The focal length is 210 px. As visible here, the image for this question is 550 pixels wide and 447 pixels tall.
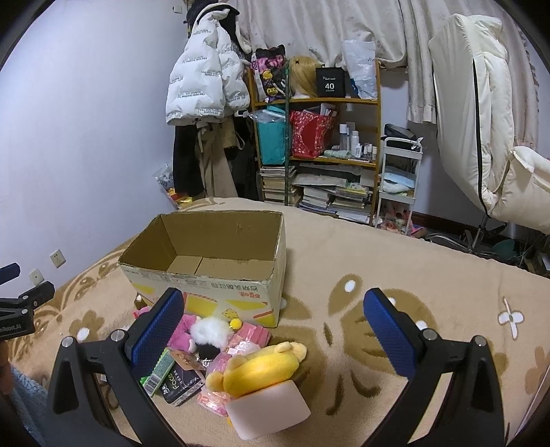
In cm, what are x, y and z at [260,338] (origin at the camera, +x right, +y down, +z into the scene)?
(-1.8, 14.8, 25.8)

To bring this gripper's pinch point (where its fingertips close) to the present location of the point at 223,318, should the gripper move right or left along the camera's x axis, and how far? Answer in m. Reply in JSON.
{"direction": "left", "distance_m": 0.074}

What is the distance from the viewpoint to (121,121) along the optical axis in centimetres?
93.4

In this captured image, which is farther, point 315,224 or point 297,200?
point 297,200

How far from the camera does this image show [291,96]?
3.287ft

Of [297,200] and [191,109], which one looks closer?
[191,109]

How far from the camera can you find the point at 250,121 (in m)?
1.26

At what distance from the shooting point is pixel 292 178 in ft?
3.93

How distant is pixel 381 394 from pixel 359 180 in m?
1.10

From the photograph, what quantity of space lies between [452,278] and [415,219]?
3.516ft

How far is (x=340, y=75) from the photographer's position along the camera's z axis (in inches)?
32.08

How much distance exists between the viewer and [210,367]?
223 millimetres

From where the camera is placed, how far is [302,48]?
0.93 m

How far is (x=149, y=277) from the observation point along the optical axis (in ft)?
0.85

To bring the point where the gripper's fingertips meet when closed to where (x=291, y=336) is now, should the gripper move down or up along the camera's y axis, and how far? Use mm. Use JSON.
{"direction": "down", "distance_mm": 119}

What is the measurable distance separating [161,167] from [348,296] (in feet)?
4.58

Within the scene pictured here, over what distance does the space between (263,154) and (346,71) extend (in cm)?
66.6

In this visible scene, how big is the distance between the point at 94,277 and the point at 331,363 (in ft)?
1.91

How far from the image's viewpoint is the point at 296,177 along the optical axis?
122.2cm

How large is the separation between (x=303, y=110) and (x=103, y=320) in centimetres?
118.9

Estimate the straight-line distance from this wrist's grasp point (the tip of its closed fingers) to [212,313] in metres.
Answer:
0.20

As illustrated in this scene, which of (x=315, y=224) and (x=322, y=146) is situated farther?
(x=322, y=146)

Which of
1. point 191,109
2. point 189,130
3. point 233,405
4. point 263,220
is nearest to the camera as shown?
point 233,405

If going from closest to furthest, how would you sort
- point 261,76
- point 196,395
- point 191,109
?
point 196,395 → point 191,109 → point 261,76

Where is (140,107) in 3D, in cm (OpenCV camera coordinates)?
(-86.2, -77.9, 99.9)

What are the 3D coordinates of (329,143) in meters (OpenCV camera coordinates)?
(0.314, -0.483, 1.112)

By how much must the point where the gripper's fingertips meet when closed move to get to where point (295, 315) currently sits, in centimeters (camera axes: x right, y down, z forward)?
(3.2, 9.8, 17.8)
